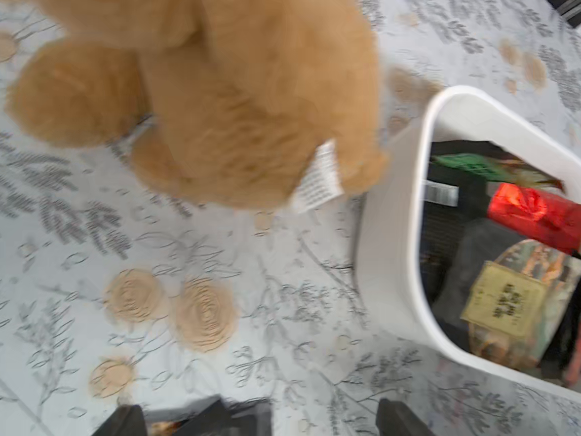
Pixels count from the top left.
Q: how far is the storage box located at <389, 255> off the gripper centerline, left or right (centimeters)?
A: Something like 7.8 cm to the right.
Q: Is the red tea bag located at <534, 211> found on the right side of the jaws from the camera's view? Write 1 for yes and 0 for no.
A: 1
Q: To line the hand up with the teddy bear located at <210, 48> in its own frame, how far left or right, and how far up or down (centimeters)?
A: Move 1.4 cm to the left and 8.6 cm up.
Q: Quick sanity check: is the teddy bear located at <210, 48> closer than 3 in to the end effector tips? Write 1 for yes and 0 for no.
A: 0
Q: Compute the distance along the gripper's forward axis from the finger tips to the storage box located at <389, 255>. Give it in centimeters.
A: Looks like 10.5 cm.
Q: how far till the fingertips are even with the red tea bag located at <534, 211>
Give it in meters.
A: Estimated 0.168 m.
